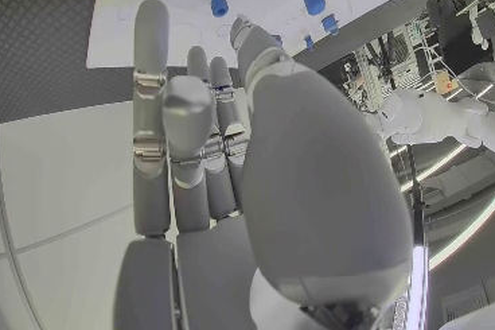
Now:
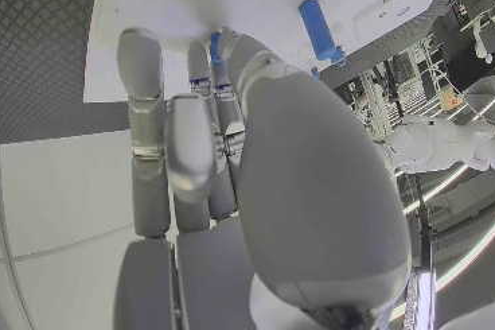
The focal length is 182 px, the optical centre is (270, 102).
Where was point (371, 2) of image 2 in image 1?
out of view
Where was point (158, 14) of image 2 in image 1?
out of view
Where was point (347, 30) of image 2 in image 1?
out of view
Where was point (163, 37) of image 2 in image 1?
out of view
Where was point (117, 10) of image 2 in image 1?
out of view
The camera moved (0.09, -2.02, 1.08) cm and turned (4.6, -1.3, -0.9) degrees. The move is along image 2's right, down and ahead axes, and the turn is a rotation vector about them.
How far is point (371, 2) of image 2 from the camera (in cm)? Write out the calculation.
Match in image 1: out of view, so can't triangulate
Estimated depth ≈ 17.2 cm
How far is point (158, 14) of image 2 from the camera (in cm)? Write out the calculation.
Match in image 1: out of view, so can't triangulate
Estimated depth ≈ 9.2 cm
